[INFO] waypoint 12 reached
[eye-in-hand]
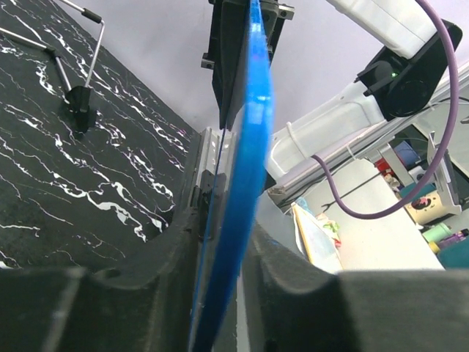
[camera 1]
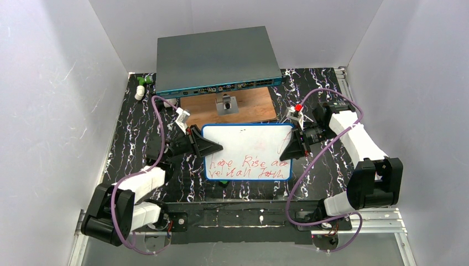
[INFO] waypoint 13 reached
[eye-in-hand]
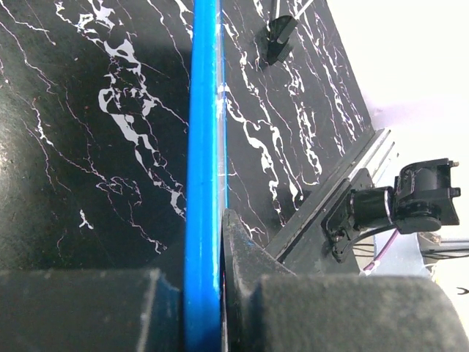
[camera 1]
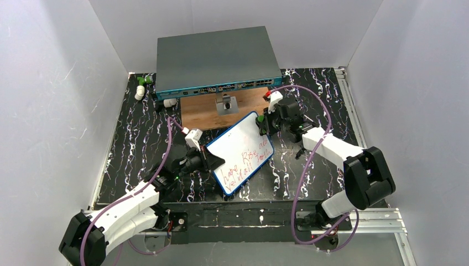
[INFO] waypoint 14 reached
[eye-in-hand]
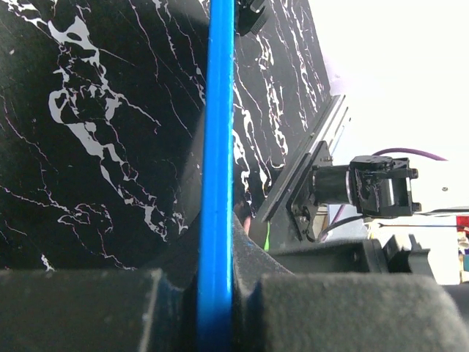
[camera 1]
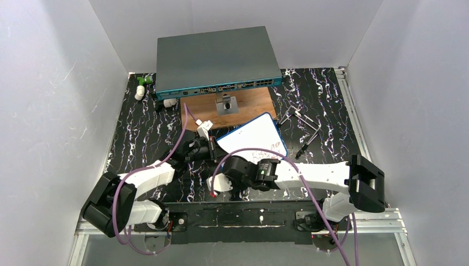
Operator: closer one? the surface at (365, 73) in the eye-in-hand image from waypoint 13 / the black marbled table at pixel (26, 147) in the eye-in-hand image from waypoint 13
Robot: black marbled table at pixel (26, 147) in the eye-in-hand image from waypoint 13
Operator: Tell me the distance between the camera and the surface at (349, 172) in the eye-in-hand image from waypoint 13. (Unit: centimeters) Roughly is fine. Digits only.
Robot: 55
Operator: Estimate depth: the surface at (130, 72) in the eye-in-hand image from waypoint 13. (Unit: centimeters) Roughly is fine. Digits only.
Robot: 27
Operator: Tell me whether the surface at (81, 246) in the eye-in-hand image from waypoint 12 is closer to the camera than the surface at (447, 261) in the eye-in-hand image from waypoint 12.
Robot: Yes.
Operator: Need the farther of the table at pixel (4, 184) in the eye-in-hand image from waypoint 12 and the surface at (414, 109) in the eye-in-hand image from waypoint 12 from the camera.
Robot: surface at (414, 109) in the eye-in-hand image from waypoint 12
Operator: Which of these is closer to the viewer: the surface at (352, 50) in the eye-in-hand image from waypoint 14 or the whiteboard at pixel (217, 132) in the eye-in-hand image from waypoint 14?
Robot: whiteboard at pixel (217, 132) in the eye-in-hand image from waypoint 14
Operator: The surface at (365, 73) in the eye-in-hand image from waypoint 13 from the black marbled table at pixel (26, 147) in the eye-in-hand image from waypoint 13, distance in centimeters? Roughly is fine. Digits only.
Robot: 66
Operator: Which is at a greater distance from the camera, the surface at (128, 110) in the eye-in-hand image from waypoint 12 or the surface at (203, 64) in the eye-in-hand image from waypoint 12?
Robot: surface at (128, 110) in the eye-in-hand image from waypoint 12
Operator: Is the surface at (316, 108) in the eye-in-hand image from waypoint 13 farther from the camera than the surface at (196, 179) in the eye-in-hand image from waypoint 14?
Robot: Yes.
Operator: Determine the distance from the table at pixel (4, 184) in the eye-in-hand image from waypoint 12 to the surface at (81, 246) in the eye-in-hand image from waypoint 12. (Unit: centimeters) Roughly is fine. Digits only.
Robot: 10
